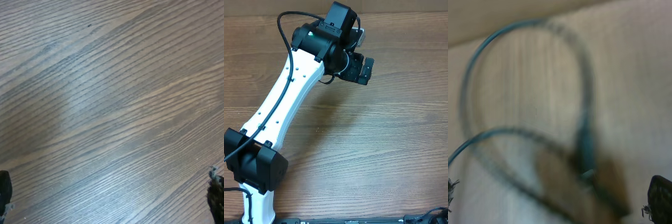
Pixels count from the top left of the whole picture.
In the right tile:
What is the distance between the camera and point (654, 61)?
0.140 meters

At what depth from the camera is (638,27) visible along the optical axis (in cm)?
14.8

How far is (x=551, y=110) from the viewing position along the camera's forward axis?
0.156 m

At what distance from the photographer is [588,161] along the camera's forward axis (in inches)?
5.59

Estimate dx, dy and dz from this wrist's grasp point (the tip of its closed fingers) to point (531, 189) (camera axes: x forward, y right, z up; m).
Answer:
(0.055, -0.017, -0.024)

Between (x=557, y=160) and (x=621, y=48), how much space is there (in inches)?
3.73

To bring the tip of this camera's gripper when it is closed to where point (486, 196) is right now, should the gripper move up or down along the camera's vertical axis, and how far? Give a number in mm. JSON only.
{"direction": "down", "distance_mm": 34}

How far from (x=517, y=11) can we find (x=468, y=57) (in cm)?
6.6

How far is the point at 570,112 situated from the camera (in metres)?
0.152

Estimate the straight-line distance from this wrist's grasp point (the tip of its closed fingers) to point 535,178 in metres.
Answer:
0.060

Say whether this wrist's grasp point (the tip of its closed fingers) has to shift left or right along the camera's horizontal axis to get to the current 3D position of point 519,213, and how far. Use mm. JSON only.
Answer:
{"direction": "left", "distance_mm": 26}

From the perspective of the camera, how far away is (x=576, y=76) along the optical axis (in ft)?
0.510

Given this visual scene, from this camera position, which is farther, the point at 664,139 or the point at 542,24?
the point at 542,24

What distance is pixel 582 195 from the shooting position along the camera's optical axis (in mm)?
139

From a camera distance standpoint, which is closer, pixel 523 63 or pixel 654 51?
pixel 654 51

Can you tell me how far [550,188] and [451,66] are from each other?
150 mm

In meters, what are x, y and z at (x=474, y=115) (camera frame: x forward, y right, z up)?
(0.176, -0.076, -0.004)

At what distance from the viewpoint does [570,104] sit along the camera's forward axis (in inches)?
6.01

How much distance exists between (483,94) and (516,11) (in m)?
0.076

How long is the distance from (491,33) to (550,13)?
6.0 cm

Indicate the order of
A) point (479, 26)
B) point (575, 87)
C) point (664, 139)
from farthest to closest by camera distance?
point (479, 26) → point (575, 87) → point (664, 139)

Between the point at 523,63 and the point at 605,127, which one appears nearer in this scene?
the point at 605,127

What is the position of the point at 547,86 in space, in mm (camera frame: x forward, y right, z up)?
(161, -10, 20)

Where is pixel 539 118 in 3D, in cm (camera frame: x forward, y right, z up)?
(15.8, -1.6, -0.5)

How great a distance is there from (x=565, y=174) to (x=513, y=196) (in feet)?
0.149

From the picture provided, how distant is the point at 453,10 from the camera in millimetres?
157

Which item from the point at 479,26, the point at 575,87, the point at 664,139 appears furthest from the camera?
the point at 479,26
